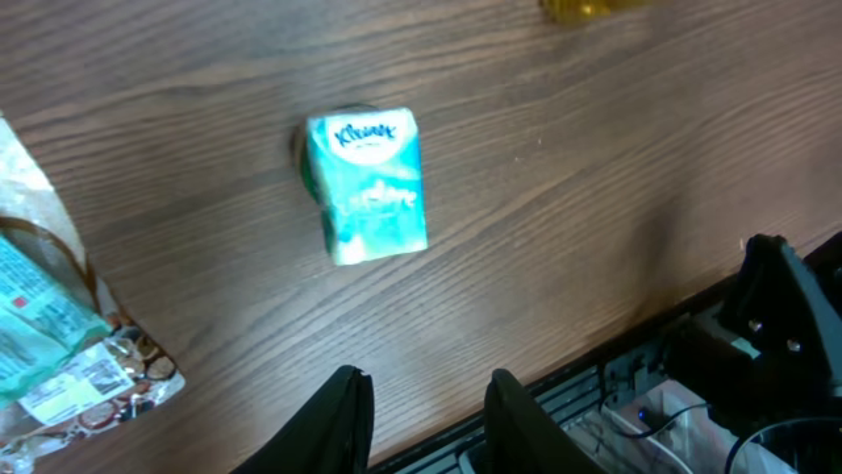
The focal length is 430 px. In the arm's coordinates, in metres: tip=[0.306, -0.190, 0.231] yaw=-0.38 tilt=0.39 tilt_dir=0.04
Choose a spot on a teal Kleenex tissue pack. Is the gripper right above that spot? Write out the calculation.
Teal Kleenex tissue pack: pixel (363, 150)
Going straight down, the gripper lands at: (329, 231)
Offset right in the picture: about 0.018 m
Offset up in the picture: about 0.039 m
Picture right, in the arm's axes = (cos(yaw), sin(yaw)) = (cos(-0.38), sin(-0.38)) = (0.929, -0.371)
Picture up, in the arm's axes = (-sin(yaw), cos(yaw)) = (0.371, 0.929)
Move = offset right * picture right + offset up * picture up = 0.018 * (0.929, -0.371) + 0.039 * (0.371, 0.929) = (0.031, 0.030) m
Target = tip + move = (0.306, -0.190) + (0.031, 0.030) = (0.337, -0.160) m
Distance to move = sqrt(0.031^2 + 0.030^2) = 0.043 m
Lined up (within 0.02 m)? 0.043 >= 0.02, so no
